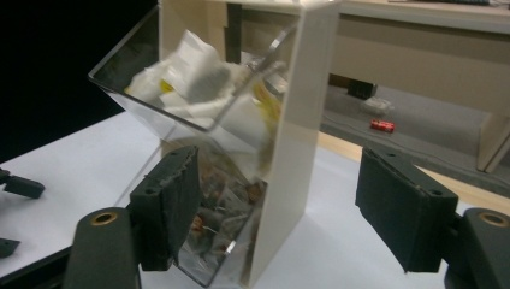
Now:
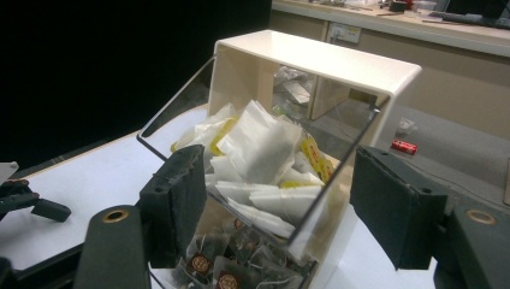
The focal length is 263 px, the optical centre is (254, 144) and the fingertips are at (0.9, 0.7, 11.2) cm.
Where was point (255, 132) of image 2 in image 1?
[191, 57]
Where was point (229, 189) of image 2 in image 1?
[174, 110]
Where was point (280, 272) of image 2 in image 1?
[243, 210]
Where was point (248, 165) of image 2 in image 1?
[188, 86]
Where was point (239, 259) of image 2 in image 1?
[208, 206]
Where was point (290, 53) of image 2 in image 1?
out of view
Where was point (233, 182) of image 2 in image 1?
[178, 106]
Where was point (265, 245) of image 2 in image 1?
[229, 188]
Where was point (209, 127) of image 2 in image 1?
[158, 67]
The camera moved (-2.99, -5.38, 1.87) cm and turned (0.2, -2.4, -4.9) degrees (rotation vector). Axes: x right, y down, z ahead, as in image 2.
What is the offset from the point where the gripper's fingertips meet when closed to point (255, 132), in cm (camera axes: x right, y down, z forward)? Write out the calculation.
Same point in image 1: (191, 57)
Lens distortion: small
Without the rotation = (191, 57) rotated by (-0.2, 2.4, 4.9) degrees = (210, 54)
Disparity in y = 54 − 132 = -78 px
Pixels from centre = 54 − 144 = -90 px
Depth = (focal length × move down − pixels from centre × move ahead) ÷ disparity = (263 × (-5.38) − (-90) × 1.87) ÷ (-78) = (-1414.94 − (-168.3)) ÷ (-78) = -1246.64 ÷ (-78) = 16.0 cm
Right of the camera = (x − centre x) × depth ÷ focal length = (255 − 254) × 16.0 ÷ 263 = 0.1 cm
Down from the camera = (y − centre y) × depth ÷ focal length = (132 − 144) × 16.0 ÷ 263 = -0.7 cm
From the fingertips = (right, down, depth) − fingertips = (0.1, -0.7, 16.0) − (0.9, 0.7, 11.2) = (-0.8, -1.4, 4.8) cm
Would closing now pinch that exact spot? no
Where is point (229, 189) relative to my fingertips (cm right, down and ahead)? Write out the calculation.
Same point in image 1: (174, 110)
Lens distortion: small
Without the rotation = (174, 110) rotated by (-0.2, 2.4, 4.9) degrees = (189, 105)
Disparity in y = 105 − 189 = -84 px
Pixels from centre = 105 − 144 = -39 px
Depth = (focal length × move down − pixels from centre × move ahead) ÷ disparity = (263 × (-5.38) − (-39) × 1.87) ÷ (-84) = (-1414.94 − (-72.93)) ÷ (-84) = -1342.01 ÷ (-84) = 16.0 cm
Right of the camera = (x − centre x) × depth ÷ focal length = (229 − 254) × 16.0 ÷ 263 = -1.5 cm
Down from the camera = (y − centre y) × depth ÷ focal length = (189 − 144) × 16.0 ÷ 263 = 2.7 cm
From the fingertips = (right, down, depth) − fingertips = (-1.5, 2.7, 16.0) − (0.9, 0.7, 11.2) = (-2.4, 2.0, 4.8) cm
Would closing now pinch that exact spot? no
